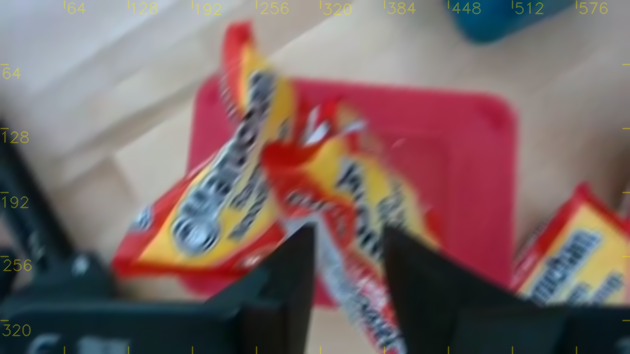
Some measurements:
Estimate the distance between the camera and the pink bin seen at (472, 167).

Estimated at 22.0 cm.

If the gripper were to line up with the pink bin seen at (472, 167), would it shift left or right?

That's right.

